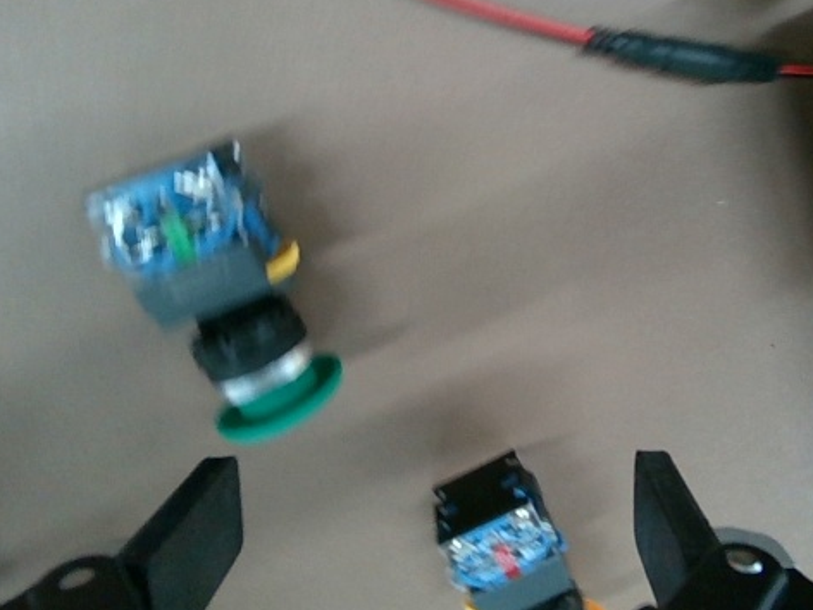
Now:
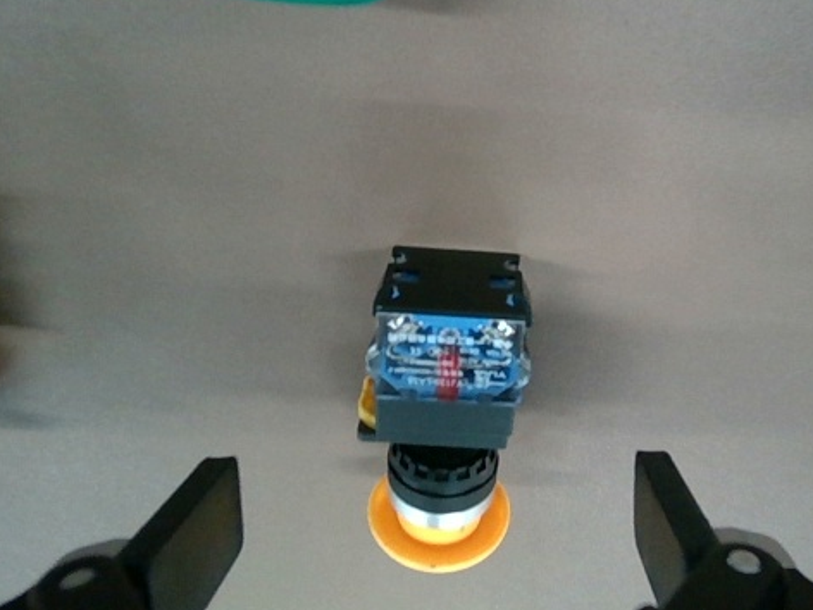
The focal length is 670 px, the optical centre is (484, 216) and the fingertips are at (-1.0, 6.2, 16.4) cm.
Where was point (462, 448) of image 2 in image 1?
[544, 601]
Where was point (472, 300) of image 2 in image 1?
[493, 505]
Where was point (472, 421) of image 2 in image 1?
[539, 580]
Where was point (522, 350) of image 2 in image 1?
[542, 520]
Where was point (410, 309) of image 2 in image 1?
[458, 533]
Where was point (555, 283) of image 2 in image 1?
[547, 453]
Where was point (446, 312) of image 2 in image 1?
[481, 523]
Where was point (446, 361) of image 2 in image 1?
[499, 553]
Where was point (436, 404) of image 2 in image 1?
[510, 583]
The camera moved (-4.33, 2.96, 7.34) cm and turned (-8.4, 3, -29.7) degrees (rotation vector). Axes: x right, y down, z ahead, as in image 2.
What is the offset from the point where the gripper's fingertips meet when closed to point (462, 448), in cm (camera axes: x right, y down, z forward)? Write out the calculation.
Same point in image 1: (544, 601)
Lens distortion: small
Without the rotation = (544, 601) rotated by (8.4, -3, 29.7) degrees = (346, 457)
Disparity in x = 346 - 462 = -116 px
Pixels from centre = 346 - 484 = -138 px
Depth = (focal length * move right - pixels from centre * move ahead) / disparity = (670 * (-4.33) - (-138) * 7.34) / (-116) = (-2901.1 - (-1012.92)) / (-116) = -1888.18 / (-116) = 16.3 cm
Right of the camera = (x - centre x) * depth / focal length = (462 - 484) * 16.3 / 670 = -0.5 cm
Down from the camera = (y - centre y) * depth / focal length = (448 - 216) * 16.3 / 670 = 5.6 cm
Offset = (right, down, depth) - fingertips = (-0.5, 5.6, 16.3) - (-1.0, 6.2, 16.4) = (0.5, -0.6, -0.1) cm
Between the fingers? yes
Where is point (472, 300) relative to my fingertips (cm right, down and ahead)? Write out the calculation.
Same point in image 1: (493, 505)
Lens distortion: small
Without the rotation = (493, 505) rotated by (8.4, -3, 29.7) degrees = (346, 360)
Disparity in x = 346 - 472 = -126 px
Pixels from centre = 346 - 484 = -138 px
Depth = (focal length * move right - pixels from centre * move ahead) / disparity = (670 * (-4.33) - (-138) * 7.34) / (-126) = (-2901.1 - (-1012.92)) / (-126) = -1888.18 / (-126) = 15.0 cm
Right of the camera = (x - centre x) * depth / focal length = (472 - 484) * 15.0 / 670 = -0.3 cm
Down from the camera = (y - centre y) * depth / focal length = (300 - 216) * 15.0 / 670 = 1.9 cm
Offset = (right, down, depth) - fingertips = (-0.3, 1.9, 15.0) - (-1.0, 6.2, 16.4) = (0.7, -4.3, -1.4) cm
Between the fingers? no
